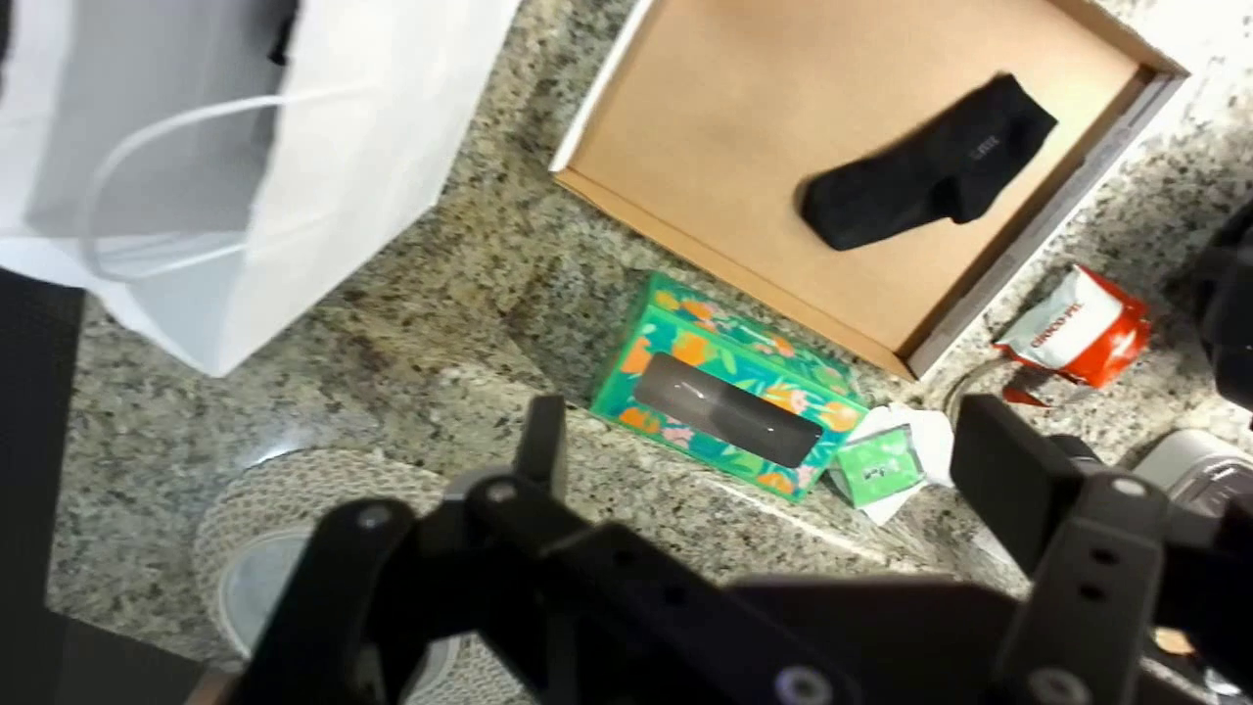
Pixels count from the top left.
Would you say the red-white snack wrapper at [1082, 329] is wider than 4.7 centimetres? Answer in JSON.
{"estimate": true}
How far is the green packet at [880, 465] from where the picture was taken? Report lengths in centimetres. Roughly is fine. Answer in JSON.
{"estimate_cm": 73}
From where this photo was taken, how far away is the red-white snack wrapper at [1082, 329]? Report lengths in centimetres. Roughly is fine. Answer in JSON.
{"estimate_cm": 65}
